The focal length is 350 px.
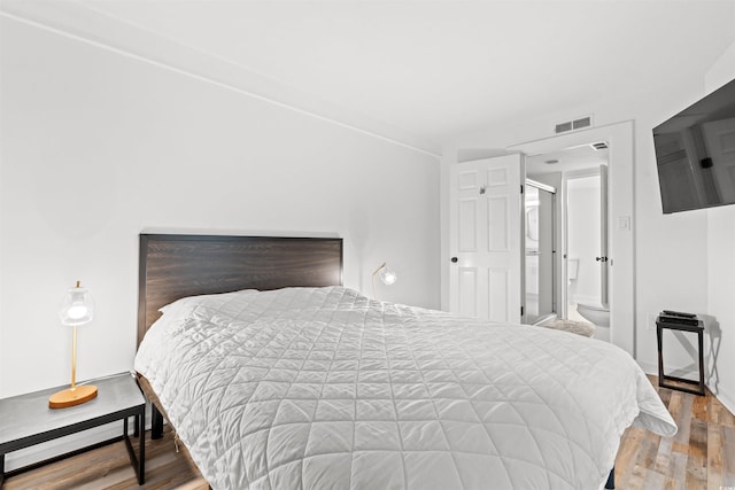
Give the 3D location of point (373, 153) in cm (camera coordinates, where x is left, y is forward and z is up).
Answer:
(-6, 355, 94)

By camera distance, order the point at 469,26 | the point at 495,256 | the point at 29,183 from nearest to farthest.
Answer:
the point at 29,183
the point at 469,26
the point at 495,256

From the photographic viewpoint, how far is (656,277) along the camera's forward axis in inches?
115

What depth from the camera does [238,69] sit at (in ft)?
8.26

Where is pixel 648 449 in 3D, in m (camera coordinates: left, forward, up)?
(-1.48, 1.83, -1.08)

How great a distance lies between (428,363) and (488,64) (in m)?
2.24

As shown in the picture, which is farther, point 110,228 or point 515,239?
point 515,239

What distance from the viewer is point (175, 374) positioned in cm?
141

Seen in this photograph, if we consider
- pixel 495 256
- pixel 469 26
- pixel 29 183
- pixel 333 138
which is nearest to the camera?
pixel 29 183

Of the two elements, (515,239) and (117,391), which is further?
(515,239)

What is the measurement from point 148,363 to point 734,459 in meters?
2.98

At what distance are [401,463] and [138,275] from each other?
1.97 m

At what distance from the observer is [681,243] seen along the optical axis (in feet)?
9.18

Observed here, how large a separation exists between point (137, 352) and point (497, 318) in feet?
10.6

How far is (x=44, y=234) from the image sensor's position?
178 cm

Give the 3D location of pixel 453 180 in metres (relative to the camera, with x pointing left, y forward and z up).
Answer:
(-1.01, 4.10, 0.76)

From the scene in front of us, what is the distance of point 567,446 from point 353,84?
2.73 m

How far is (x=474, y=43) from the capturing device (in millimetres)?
2236

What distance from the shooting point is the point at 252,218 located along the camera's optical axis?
2578mm

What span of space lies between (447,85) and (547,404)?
258cm

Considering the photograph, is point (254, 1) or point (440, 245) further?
point (440, 245)

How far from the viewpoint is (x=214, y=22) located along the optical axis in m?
2.04

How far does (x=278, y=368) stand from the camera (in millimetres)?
1242
